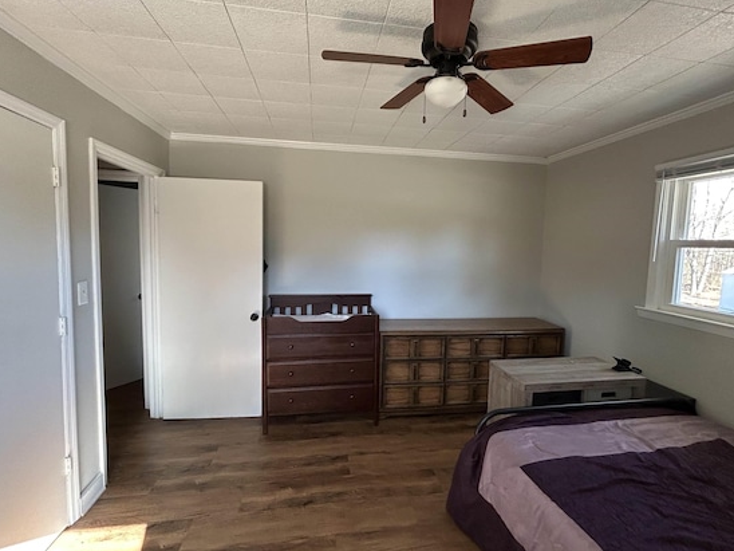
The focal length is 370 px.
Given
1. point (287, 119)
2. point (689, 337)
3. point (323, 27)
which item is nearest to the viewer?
point (323, 27)

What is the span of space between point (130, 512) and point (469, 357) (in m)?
2.62

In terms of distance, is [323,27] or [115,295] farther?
[115,295]

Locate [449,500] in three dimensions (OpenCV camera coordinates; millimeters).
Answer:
(470, 1272, 2076)

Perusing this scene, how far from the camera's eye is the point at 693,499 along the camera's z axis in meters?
1.42

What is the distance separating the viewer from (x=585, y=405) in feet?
7.18

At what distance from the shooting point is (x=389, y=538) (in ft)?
6.34

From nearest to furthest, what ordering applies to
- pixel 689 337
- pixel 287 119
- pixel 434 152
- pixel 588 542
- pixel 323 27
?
pixel 588 542
pixel 323 27
pixel 689 337
pixel 287 119
pixel 434 152

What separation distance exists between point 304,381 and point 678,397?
262cm

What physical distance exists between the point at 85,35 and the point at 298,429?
2.81m

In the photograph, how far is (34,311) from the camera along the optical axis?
1.75 metres

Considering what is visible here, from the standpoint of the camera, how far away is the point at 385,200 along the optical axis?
3.64 m

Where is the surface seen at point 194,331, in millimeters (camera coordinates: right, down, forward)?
(-1435, 473, 3144)

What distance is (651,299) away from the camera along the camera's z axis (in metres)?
2.55

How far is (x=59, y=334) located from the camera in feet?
6.30

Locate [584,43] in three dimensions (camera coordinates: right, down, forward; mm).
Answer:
(737, -781, 1210)

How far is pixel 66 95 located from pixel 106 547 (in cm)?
230

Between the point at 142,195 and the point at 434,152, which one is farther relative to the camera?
the point at 434,152

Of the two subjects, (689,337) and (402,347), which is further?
(402,347)

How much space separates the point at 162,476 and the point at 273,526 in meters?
0.92

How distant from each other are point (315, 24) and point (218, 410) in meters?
2.98

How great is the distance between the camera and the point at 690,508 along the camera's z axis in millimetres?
1366

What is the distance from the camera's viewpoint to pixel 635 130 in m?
2.66
